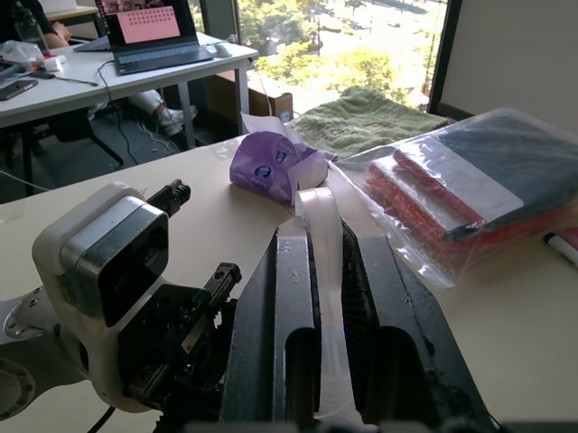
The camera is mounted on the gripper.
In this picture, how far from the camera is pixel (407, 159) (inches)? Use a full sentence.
Pixel (407, 159) sits 18.3 inches from the camera.
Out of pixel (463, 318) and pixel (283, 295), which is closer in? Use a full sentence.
Between pixel (463, 318) and pixel (283, 295), the one closer to the camera is pixel (283, 295).
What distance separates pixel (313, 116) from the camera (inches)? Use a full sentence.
From the viewpoint of this photo, pixel (313, 116) is 27.4 inches away.
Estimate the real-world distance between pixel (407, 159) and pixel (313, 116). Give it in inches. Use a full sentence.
The straight-line distance between pixel (407, 159) and pixel (313, 116) is 11.0 inches.
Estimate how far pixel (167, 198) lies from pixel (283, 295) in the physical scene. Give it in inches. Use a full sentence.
The distance of pixel (283, 295) from pixel (167, 198) is about 5.6 inches.
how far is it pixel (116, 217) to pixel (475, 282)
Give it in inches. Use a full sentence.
The estimated distance from pixel (475, 282) to pixel (116, 217) is 14.6 inches.
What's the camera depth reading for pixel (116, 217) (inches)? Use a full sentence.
Pixel (116, 217) is at a depth of 5.5 inches.
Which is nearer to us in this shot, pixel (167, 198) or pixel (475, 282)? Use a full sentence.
In this photo, of pixel (167, 198) and pixel (475, 282), the one closer to the camera is pixel (167, 198).
